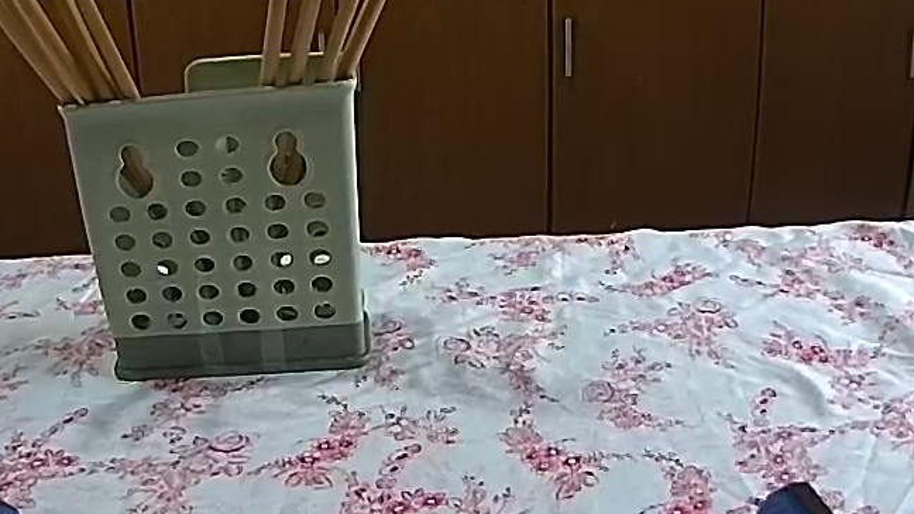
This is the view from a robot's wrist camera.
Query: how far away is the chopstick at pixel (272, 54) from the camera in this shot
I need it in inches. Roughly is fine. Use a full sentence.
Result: From the lens, the chopstick at pixel (272, 54) is about 14 in away.
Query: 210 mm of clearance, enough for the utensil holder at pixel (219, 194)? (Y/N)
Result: Y
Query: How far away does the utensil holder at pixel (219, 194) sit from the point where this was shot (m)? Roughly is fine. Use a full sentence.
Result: The distance from the camera to the utensil holder at pixel (219, 194) is 0.37 m.
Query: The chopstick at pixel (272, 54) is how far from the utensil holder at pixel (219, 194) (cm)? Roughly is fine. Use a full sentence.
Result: The real-world distance between the utensil holder at pixel (219, 194) and the chopstick at pixel (272, 54) is approximately 7 cm.
